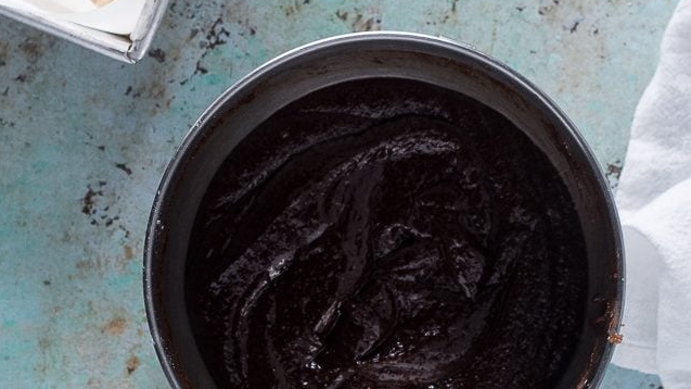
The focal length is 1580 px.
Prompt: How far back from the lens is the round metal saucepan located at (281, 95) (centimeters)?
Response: 57.8

